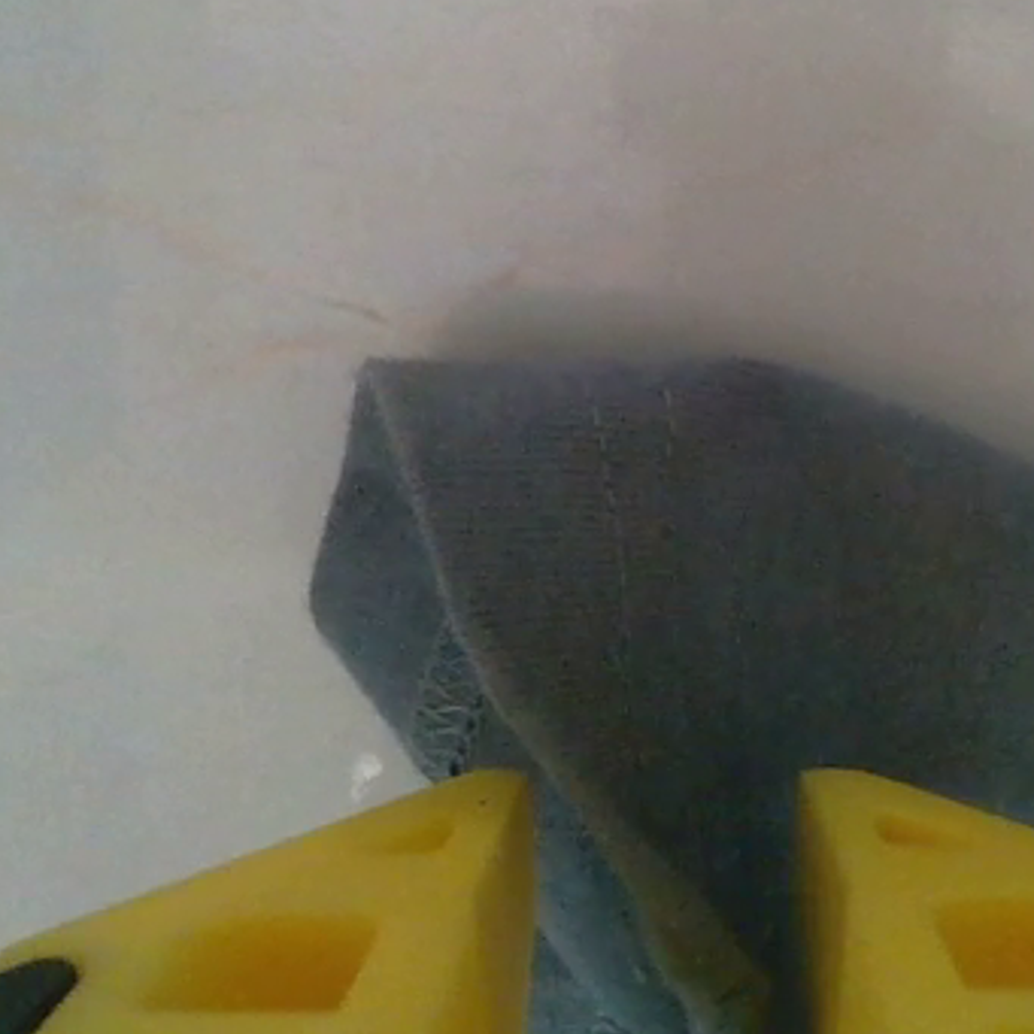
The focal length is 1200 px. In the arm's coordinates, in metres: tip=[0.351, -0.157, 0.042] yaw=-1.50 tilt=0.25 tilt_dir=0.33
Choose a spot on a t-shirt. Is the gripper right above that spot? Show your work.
T-shirt: pixel (889, 601)
Going straight down, the gripper lands at: (664, 830)
Offset right in the image ~ 0.018 m
Offset up in the image ~ 0.017 m
Image right, in the arm's axes = (cos(yaw), sin(yaw)) = (cos(-1.50), sin(-1.50)) = (0.071, -0.997)
Image up, in the arm's axes = (-sin(yaw), cos(yaw)) = (0.997, 0.071)
Move = offset right * image right + offset up * image up = 0.018 * (0.071, -0.997) + 0.017 * (0.997, 0.071) = (0.018, -0.017) m
Goal = tip + move = (0.351, -0.157) + (0.018, -0.017) = (0.369, -0.174) m
Length of the move = sqrt(0.018**2 + (-0.017)**2) = 0.025 m
Lined up (within 0.02 m)? 0.025 >= 0.02, so no
